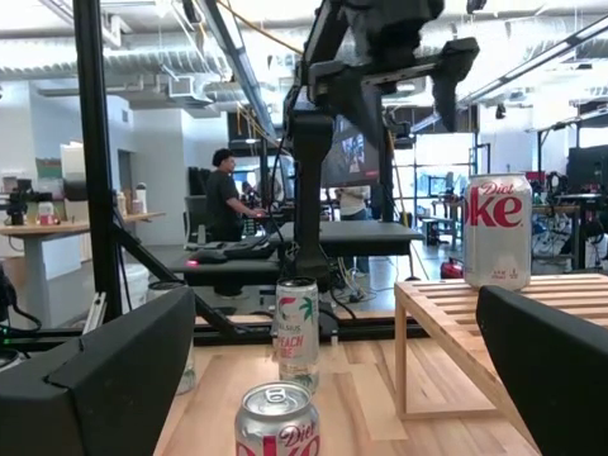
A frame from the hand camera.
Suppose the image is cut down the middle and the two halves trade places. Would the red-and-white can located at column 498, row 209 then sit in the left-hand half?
Yes.
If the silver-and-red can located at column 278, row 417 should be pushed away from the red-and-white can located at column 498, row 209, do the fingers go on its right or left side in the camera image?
Right.
